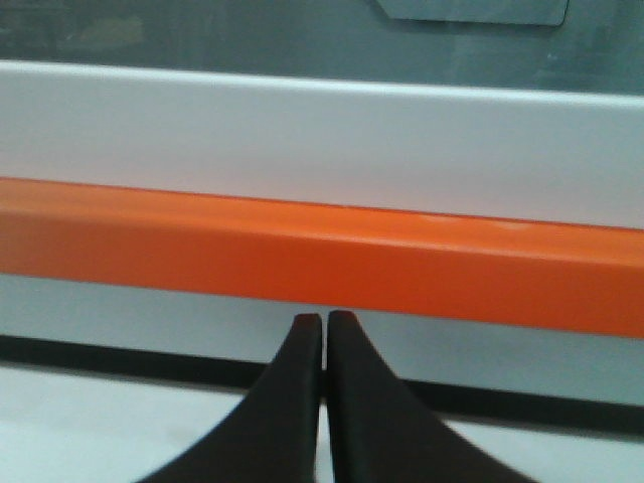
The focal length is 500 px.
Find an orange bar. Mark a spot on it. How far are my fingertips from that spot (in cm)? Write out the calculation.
Where the fingertips would meet: at (323, 350), depth ≈ 12.0 cm
Orange bar: at (567, 277), depth ≈ 14.3 cm
Ahead = object depth − fingertip depth = 14.3 − 12.0 = 2.3 cm
Right of the fingertips ≈ 6.9 cm
Down from the fingertips ≈ -1.5 cm
Total distance = √(ahead² + right² + down²) = √(2.3² + 6.9² + (-1.5)²) = 7.4 cm
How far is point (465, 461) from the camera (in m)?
0.064
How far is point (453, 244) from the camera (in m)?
0.145
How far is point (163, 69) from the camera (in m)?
0.161
